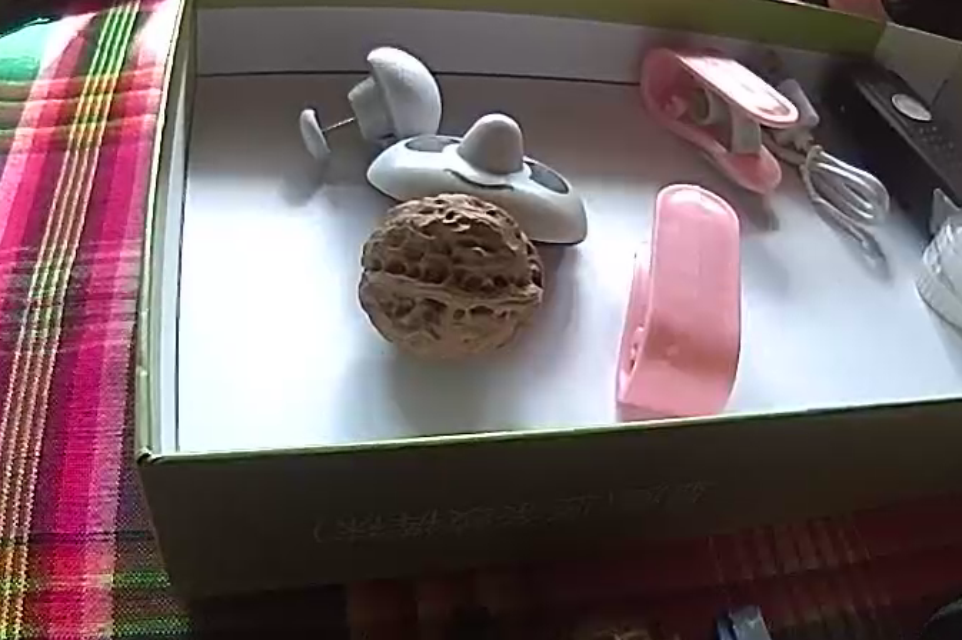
[request] Is the 0.02m finger gap too small to fit the brown bumpy walnut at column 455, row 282? True or false?
[reply] true
[request] Along the camera's axes, how far is it from the brown bumpy walnut at column 455, row 282 to the pink clip at column 685, row 307 in each of left/right, up/down and forward/back?
[reply] 0.039m right, then 0.003m down, then 0.012m forward
